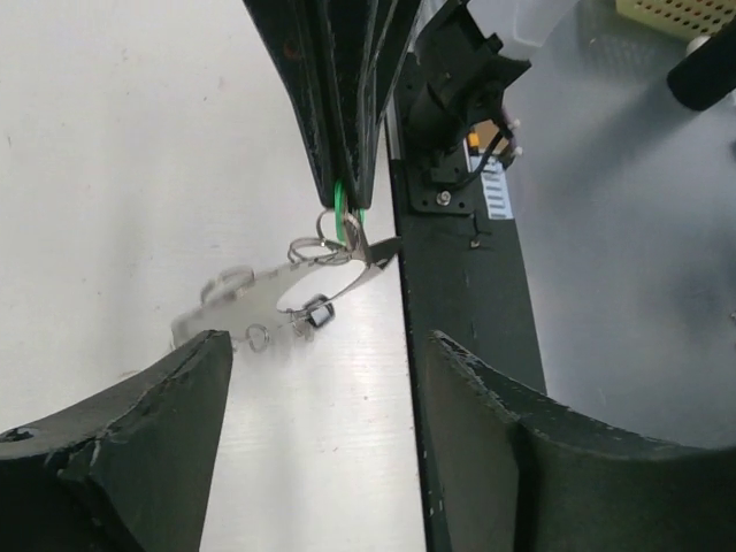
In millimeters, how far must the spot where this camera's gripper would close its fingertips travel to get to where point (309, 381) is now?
279

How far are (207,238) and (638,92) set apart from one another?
1.890ft

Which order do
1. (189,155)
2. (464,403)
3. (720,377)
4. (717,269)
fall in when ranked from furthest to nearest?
(717,269)
(720,377)
(189,155)
(464,403)

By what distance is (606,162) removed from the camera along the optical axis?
0.604 m

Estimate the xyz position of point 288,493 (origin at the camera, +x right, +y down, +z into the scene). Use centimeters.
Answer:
(-6.3, 17.0, 38.2)

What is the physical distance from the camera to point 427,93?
478mm

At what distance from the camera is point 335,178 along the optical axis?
0.162 m

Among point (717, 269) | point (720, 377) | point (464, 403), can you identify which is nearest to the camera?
point (464, 403)

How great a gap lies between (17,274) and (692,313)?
2.171 feet

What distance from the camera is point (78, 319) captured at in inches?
14.89

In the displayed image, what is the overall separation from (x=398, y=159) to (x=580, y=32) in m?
0.346

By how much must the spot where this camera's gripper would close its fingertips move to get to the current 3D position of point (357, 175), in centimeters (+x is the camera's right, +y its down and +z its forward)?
(0.9, -5.2, 1.1)

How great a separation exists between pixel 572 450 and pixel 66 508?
0.206 ft

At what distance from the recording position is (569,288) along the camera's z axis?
0.528m

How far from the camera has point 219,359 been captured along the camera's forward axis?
133mm

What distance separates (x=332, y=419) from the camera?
0.412 m

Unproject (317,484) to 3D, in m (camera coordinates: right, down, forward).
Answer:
(-0.040, 0.165, 0.391)

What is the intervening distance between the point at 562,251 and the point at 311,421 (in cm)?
32.1

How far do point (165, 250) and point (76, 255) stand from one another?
0.071 meters

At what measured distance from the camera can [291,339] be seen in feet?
1.389

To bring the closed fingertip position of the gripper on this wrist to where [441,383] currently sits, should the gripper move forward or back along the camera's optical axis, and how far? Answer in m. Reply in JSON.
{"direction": "back", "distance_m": 0.022}

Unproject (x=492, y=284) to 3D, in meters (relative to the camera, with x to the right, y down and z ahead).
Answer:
(0.121, 0.009, 0.501)

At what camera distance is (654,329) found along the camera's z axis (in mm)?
543

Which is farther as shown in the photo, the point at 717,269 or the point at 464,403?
the point at 717,269

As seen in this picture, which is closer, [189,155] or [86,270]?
[86,270]

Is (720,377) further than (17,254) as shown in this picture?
Yes

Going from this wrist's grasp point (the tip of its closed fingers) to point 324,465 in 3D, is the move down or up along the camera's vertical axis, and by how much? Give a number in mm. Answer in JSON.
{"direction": "down", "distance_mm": 132}
